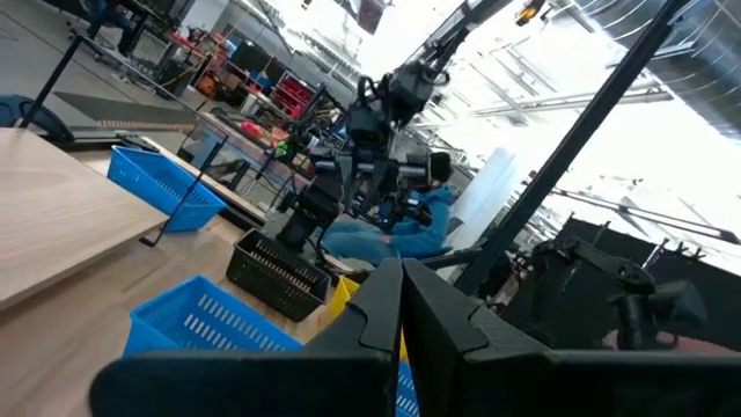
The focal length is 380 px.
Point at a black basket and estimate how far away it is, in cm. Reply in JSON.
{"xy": [269, 271], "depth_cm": 53.9}
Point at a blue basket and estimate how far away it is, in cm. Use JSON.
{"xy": [132, 175], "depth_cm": 53.0}
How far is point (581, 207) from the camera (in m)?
3.457
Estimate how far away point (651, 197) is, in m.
2.968
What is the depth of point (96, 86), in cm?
371.5
